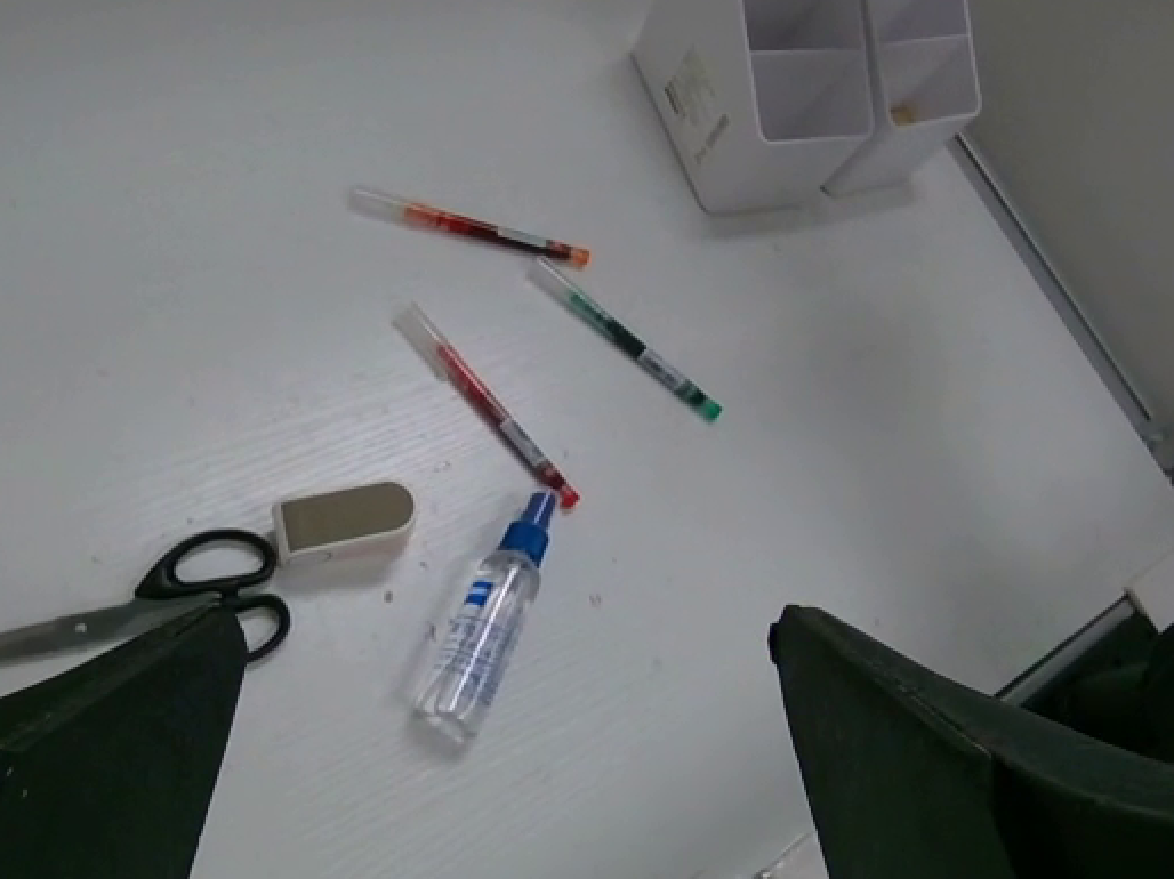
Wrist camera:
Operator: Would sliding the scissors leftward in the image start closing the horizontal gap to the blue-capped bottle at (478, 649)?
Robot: no
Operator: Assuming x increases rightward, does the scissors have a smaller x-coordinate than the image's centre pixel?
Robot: yes
